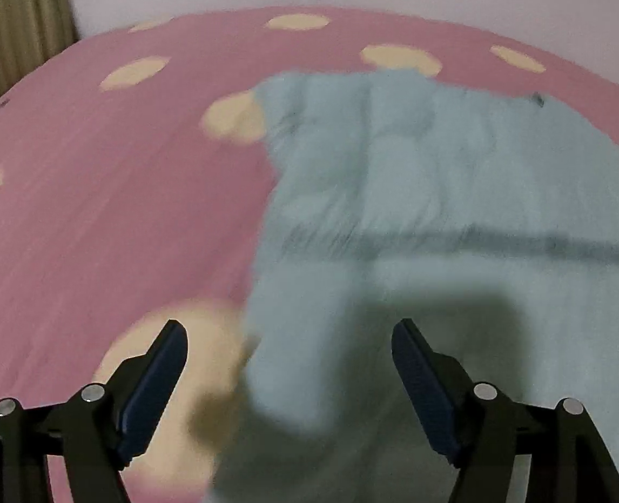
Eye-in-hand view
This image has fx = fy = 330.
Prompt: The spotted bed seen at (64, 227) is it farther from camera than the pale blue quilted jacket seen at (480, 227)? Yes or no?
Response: yes

